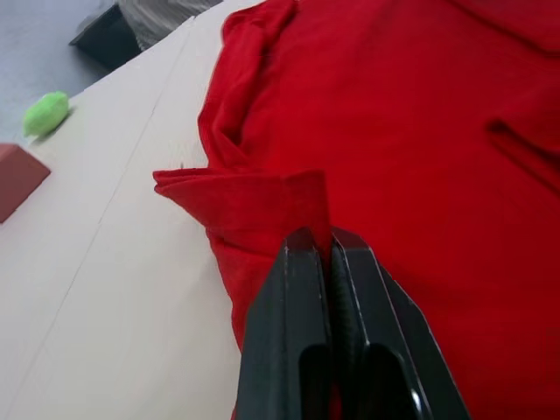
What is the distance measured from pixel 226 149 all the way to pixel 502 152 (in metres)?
0.146

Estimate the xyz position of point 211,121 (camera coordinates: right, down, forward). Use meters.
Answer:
(-0.050, -0.064, 0.250)

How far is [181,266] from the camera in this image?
0.658 ft

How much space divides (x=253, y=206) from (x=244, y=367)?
0.243 feet

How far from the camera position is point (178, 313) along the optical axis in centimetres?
17.8

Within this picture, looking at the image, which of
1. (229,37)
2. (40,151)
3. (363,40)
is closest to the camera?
(363,40)

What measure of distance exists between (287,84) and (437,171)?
136 millimetres

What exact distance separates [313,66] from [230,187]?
0.151 meters

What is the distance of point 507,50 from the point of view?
17.5cm

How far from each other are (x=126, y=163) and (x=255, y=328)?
0.328 m

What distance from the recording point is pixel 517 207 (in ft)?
0.393

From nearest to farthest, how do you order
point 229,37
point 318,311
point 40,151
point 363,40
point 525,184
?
point 318,311
point 525,184
point 363,40
point 229,37
point 40,151

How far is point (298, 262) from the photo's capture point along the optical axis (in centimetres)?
7.0

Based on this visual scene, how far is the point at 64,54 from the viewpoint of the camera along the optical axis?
83.0cm

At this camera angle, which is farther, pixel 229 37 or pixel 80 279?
pixel 229 37

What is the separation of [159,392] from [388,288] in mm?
135

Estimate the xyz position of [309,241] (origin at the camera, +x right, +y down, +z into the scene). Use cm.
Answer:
(0.7, 0.7, 7.9)

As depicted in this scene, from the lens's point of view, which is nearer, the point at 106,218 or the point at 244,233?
the point at 244,233

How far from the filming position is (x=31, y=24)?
80.7cm

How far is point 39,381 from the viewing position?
0.208m

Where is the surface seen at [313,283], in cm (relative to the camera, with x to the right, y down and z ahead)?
(0.6, 1.4, 6.6)

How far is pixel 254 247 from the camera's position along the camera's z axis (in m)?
0.127

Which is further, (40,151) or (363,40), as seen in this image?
(40,151)
